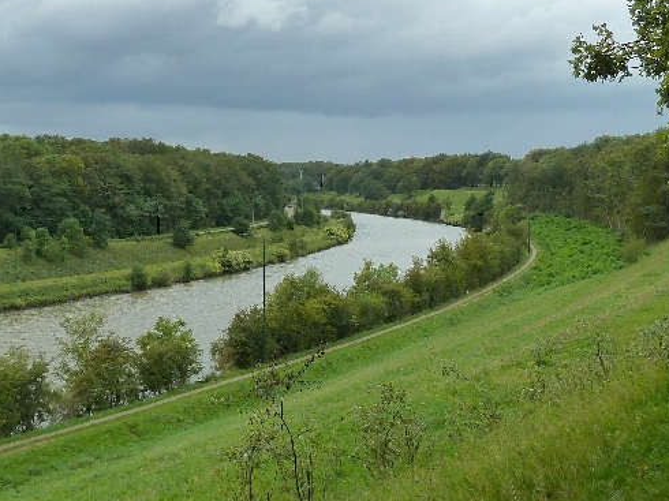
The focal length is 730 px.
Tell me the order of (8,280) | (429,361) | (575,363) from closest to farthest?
(575,363), (429,361), (8,280)

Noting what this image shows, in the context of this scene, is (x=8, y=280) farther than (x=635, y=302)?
Yes

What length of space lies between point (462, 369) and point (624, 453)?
13.4 m

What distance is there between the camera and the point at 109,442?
87.7 feet

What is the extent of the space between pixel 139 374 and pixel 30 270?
4215cm

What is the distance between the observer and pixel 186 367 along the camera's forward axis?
3477 cm

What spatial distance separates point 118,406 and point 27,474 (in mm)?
8238

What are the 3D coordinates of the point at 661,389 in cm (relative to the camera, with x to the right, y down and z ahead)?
(353, 147, 825)

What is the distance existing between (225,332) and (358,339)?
7354mm

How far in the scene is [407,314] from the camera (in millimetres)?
48427

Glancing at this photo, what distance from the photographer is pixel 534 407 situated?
10527 millimetres

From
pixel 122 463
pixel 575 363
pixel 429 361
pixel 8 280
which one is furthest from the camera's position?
pixel 8 280

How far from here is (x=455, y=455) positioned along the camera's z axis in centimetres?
892

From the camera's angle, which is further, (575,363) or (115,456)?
(115,456)

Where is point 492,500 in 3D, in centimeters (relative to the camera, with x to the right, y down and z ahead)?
(126, 199, 618)

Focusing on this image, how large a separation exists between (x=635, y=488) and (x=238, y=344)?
32.4 metres

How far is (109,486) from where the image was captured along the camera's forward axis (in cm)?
1731

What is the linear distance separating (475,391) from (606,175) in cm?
6669

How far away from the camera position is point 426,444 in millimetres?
10649

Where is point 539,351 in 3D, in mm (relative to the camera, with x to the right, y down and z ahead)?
(4364, 2093, 16057)

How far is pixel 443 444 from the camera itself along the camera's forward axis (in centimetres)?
1041

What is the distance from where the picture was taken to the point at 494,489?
639cm
